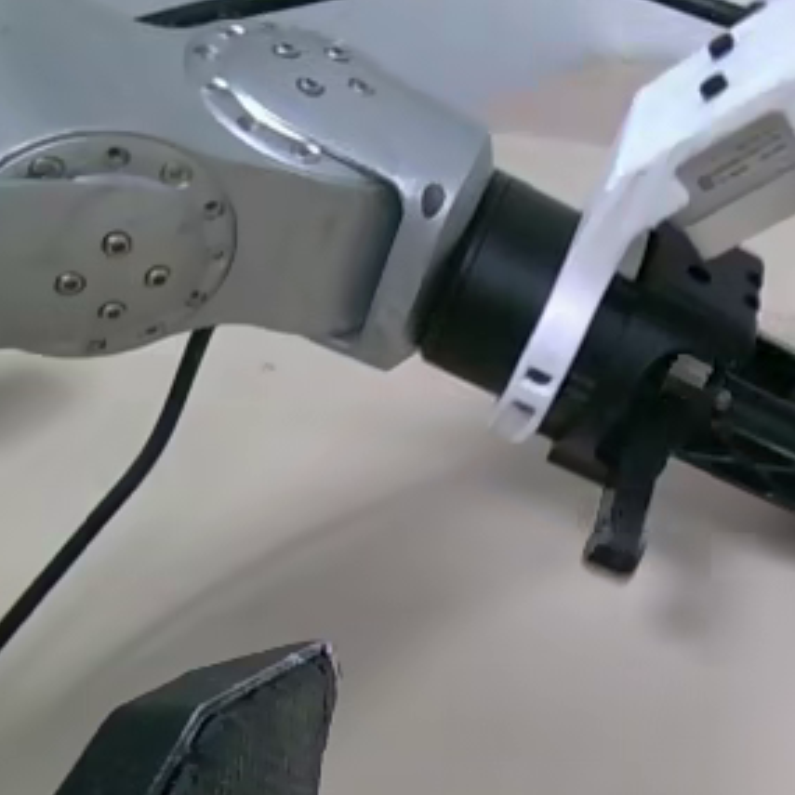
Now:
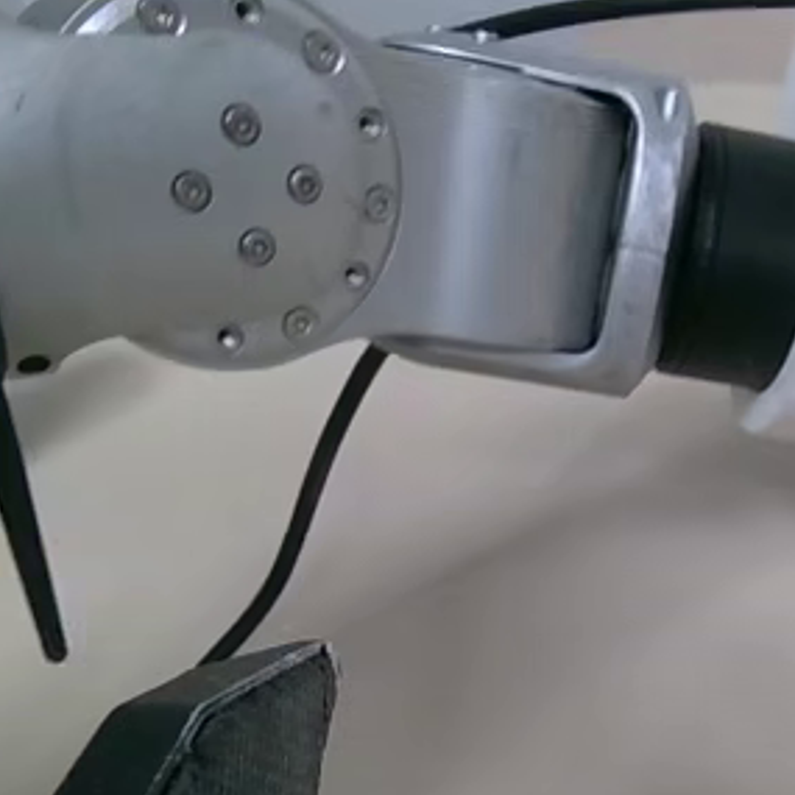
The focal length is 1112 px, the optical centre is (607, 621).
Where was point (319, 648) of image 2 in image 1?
on the gripper
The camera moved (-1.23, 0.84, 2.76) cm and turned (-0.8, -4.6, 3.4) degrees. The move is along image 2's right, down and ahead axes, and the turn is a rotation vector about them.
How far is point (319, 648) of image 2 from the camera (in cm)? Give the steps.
In image 1: it moves with the camera, so can't triangulate
Depth by eye ≈ 10.0 cm
